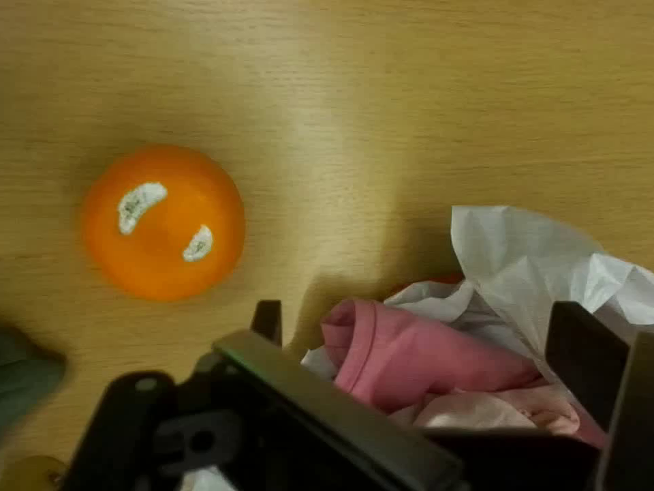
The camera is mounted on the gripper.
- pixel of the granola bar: granola bar not visible
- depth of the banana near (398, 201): not in view
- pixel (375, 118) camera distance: 0.299 metres
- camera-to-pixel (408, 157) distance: 0.311 metres
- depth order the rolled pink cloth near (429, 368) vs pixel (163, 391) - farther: the rolled pink cloth near (429, 368)
